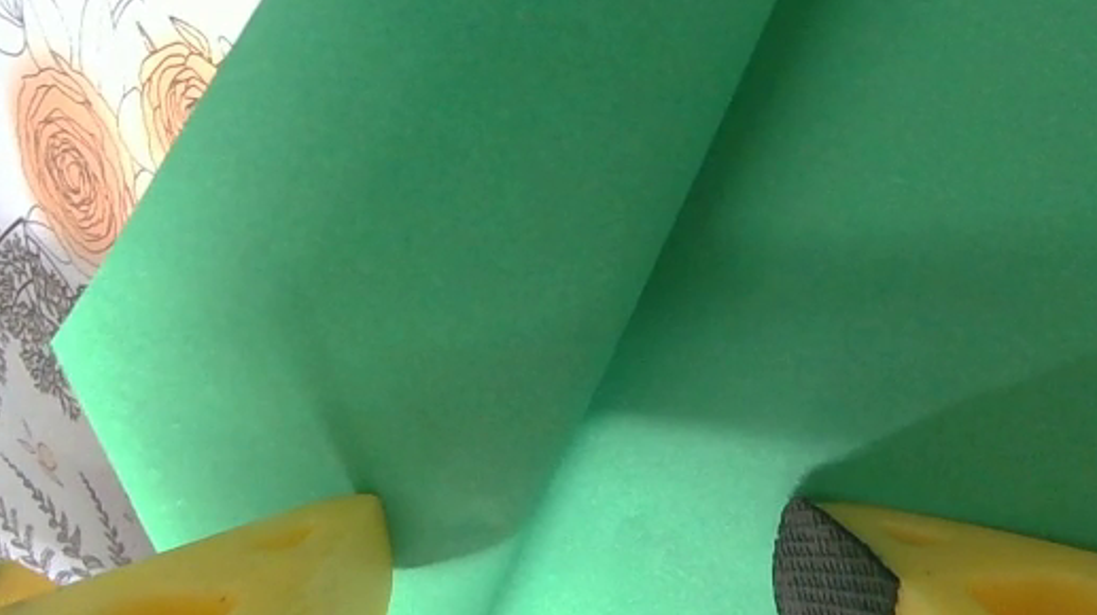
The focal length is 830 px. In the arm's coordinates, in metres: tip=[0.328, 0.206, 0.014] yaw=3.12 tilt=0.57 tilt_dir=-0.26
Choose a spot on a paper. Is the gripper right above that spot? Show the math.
Paper: at (762, 22)
Spot straight below the gripper: (611, 521)
Gap right in the image ~ 0.015 m
Gap up in the image ~ 0.056 m
Image right, in the arm's axes = (cos(yaw), sin(yaw)) = (cos(3.12), sin(3.12)) = (-1.000, 0.022)
Image up, in the arm's axes = (-sin(yaw), cos(yaw)) = (-0.022, -1.000)
Move = gap right * image right + gap up * image up = 0.015 * (-1.000, 0.022) + 0.056 * (-0.022, -1.000) = (-0.016, -0.056) m
New position = tip + move = (0.328, 0.206) + (-0.016, -0.056) = (0.312, 0.150) m
Distance to move = sqrt((-0.016)**2 + (-0.056)**2) = 0.058 m
Lined up (within 0.02 m)? 0.058 >= 0.02, so no
